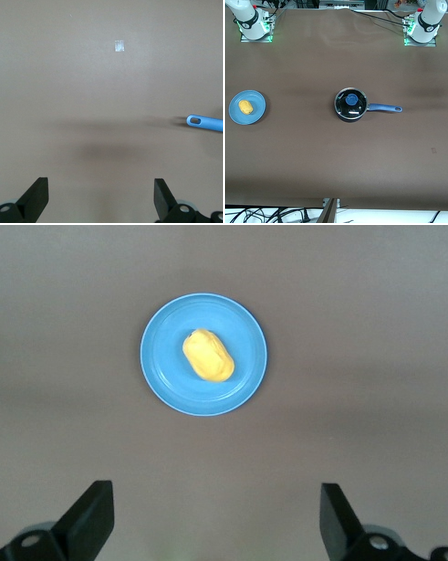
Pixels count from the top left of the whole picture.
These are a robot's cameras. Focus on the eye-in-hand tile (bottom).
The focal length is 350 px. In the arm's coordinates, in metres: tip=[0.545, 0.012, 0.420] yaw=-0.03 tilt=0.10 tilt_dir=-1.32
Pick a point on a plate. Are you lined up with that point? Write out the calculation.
Plate: pixel (157, 371)
Spot straight below the gripper: (226, 345)
Gap right in the image ≈ -0.113 m
Gap up in the image ≈ -0.040 m
Image right, in the arm's axes = (cos(yaw), sin(yaw)) = (cos(-0.03), sin(-0.03)) = (1.000, -0.030)
Image up, in the arm's axes = (-sin(yaw), cos(yaw)) = (0.030, 1.000)
Move = gap right × image right + gap up × image up = -0.113 × (1.000, -0.030) + (-0.040) × (0.030, 1.000) = (-0.114, -0.037) m
Goal = tip + move = (0.545, 0.012) + (-0.114, -0.037) = (0.431, -0.025) m
Length of the move = √((-0.114)² + (-0.037)²) = 0.120 m
Lined up (within 0.02 m)? 0.120 ≥ 0.02, so no
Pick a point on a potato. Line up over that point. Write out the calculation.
Potato: pixel (208, 355)
Spot straight below the gripper: (226, 345)
Gap right in the image ≈ -0.027 m
Gap up in the image ≈ -0.007 m
Image right, in the arm's axes = (cos(yaw), sin(yaw)) = (cos(-0.03), sin(-0.03)) = (1.000, -0.030)
Image up, in the arm's axes = (-sin(yaw), cos(yaw)) = (0.030, 1.000)
Move = gap right × image right + gap up × image up = -0.027 × (1.000, -0.030) + (-0.007) × (0.030, 1.000) = (-0.027, -0.006) m
Goal = tip + move = (0.545, 0.012) + (-0.027, -0.006) = (0.518, 0.006) m
Length of the move = √((-0.027)² + (-0.006)²) = 0.028 m
Already lined up (within 0.02 m)? 0.028 ≥ 0.02, so no
